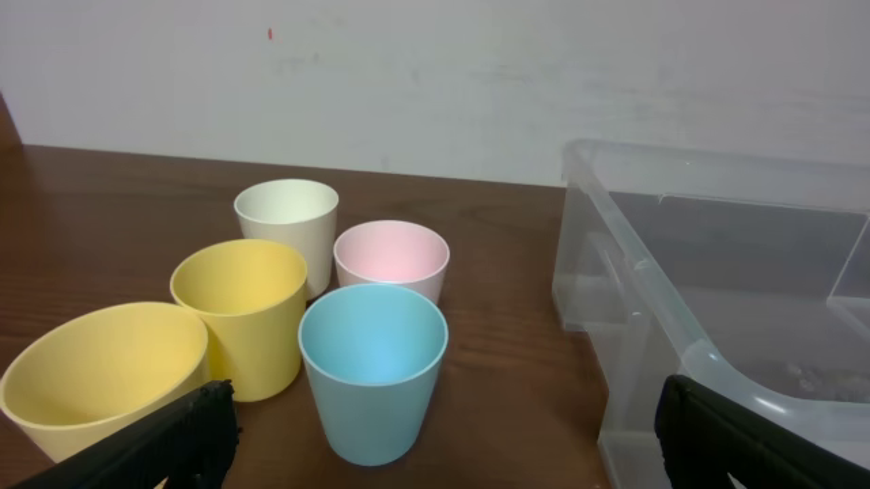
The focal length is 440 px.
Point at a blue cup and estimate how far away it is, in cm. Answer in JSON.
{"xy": [373, 328], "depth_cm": 27.8}
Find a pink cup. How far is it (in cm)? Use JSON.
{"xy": [390, 251], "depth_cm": 36.9}
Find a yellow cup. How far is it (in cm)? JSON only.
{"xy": [237, 283], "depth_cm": 31.3}
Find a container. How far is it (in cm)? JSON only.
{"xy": [711, 280], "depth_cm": 41.6}
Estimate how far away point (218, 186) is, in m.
0.53
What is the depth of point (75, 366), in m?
0.23
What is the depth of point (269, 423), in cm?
27.1
